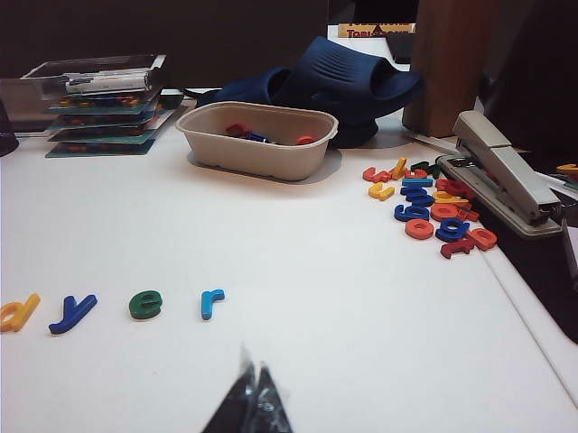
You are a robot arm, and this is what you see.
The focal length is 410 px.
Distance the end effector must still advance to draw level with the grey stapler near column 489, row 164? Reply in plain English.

Looks like 12.2 inches.

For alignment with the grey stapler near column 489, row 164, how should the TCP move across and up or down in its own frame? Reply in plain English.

You'd move 7.5 inches to the right and 3.4 inches down.

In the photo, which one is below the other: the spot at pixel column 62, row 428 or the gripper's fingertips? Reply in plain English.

In the photo, the spot at pixel column 62, row 428 is below the gripper's fingertips.

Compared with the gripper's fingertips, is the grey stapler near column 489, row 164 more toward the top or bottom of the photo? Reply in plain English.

The grey stapler near column 489, row 164 is nearer the top of the photo than the gripper's fingertips.

